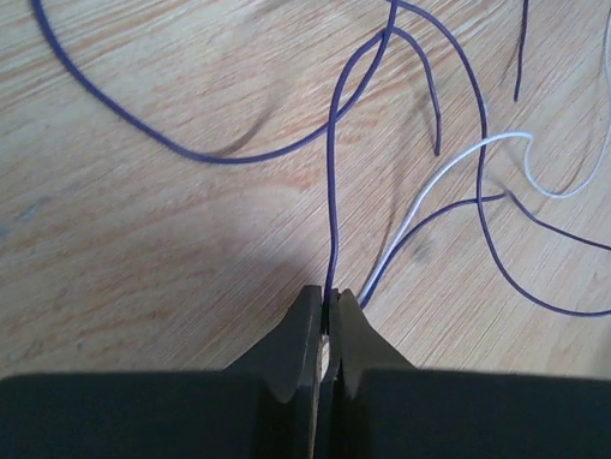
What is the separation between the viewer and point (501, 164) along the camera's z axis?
0.219 m

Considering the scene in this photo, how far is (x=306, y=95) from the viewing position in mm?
145

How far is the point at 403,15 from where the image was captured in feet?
0.548

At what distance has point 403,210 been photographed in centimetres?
18.0

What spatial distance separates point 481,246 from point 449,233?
2.8 cm

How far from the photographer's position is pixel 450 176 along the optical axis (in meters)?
0.195

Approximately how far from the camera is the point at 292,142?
0.143 m

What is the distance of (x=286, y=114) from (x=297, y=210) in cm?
2.9

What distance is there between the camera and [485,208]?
215 mm

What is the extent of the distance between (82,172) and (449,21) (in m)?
0.147

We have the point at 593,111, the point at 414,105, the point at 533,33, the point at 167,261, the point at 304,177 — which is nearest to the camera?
the point at 167,261

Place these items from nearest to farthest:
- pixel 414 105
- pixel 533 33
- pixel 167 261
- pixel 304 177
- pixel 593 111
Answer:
1. pixel 167 261
2. pixel 304 177
3. pixel 414 105
4. pixel 533 33
5. pixel 593 111

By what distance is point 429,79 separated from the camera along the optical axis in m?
0.178

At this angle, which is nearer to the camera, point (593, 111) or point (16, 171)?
point (16, 171)

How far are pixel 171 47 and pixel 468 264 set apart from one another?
6.11 inches

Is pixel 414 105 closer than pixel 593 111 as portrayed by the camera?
Yes

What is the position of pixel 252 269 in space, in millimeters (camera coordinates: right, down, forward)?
(-16, 12, 140)

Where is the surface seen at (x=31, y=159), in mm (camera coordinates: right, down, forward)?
(-58, -15, 102)

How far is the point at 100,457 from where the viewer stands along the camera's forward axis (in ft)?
0.102

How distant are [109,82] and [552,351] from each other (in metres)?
0.286

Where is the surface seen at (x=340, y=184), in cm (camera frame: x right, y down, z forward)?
(1.2, -1.5, 15.8)

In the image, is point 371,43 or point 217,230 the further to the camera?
point 371,43

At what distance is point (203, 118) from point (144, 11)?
2.8cm
